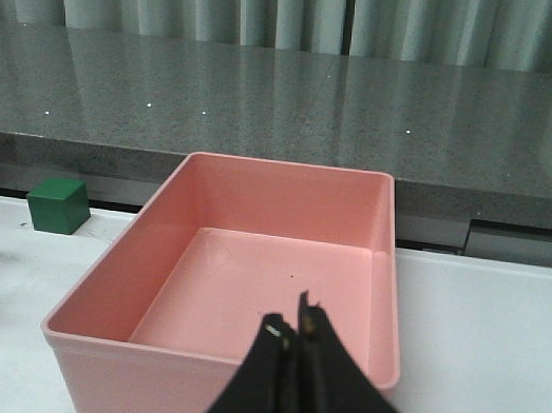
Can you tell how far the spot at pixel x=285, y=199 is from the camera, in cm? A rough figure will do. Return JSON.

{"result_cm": 61}

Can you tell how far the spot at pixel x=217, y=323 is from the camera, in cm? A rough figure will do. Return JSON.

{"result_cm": 50}

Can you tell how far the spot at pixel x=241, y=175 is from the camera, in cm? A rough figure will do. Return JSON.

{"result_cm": 61}

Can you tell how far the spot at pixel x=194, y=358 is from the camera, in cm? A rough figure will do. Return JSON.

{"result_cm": 33}

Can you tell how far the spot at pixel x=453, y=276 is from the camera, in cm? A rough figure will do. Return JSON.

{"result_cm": 59}

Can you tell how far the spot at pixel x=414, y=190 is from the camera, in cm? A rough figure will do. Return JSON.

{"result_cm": 60}

